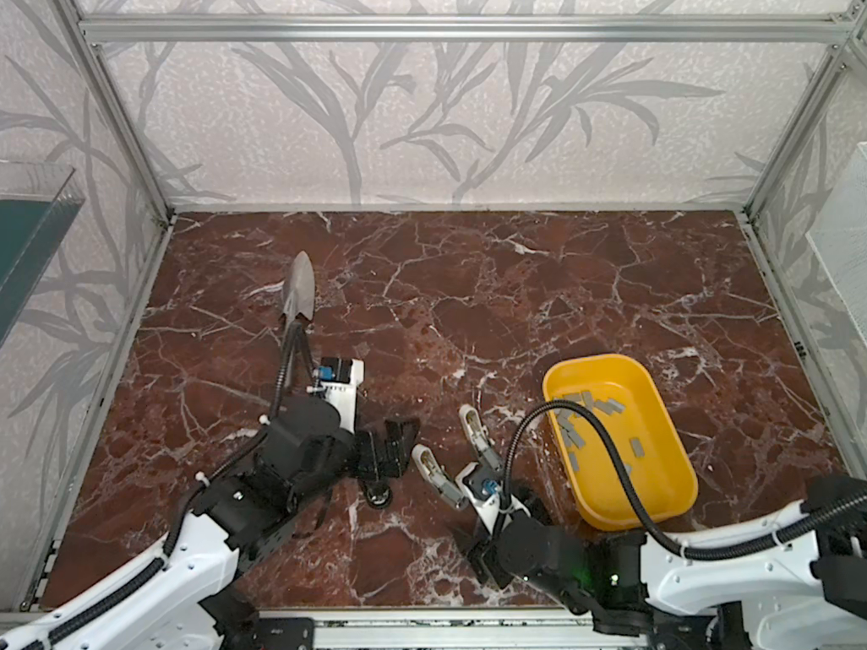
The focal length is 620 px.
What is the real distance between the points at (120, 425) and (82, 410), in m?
0.110
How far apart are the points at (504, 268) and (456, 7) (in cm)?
45.7
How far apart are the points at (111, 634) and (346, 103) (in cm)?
84.6
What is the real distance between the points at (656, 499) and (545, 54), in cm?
70.9
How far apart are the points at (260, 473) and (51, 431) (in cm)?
49.6
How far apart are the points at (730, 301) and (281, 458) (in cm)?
84.7
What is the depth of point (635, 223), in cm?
122.5
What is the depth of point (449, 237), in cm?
119.7
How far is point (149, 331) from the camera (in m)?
1.065
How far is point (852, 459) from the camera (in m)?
0.953
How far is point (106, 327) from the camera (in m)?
1.092
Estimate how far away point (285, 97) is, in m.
1.087
